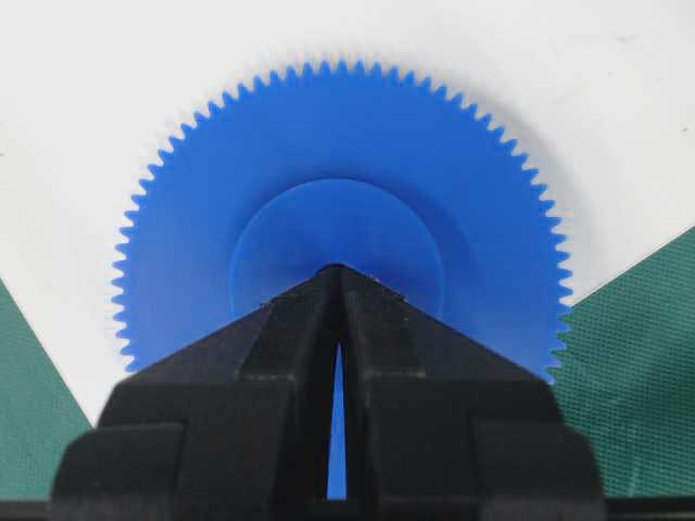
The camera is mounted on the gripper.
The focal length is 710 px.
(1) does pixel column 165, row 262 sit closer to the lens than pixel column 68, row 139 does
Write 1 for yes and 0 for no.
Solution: 1
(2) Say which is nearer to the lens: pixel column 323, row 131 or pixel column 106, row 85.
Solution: pixel column 323, row 131
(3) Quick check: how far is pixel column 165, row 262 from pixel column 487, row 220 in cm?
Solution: 8 cm
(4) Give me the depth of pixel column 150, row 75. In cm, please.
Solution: 21 cm
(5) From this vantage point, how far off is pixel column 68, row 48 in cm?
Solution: 22 cm
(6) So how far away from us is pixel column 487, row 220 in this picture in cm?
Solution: 18 cm
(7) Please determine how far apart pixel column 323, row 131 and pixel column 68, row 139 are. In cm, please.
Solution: 8 cm
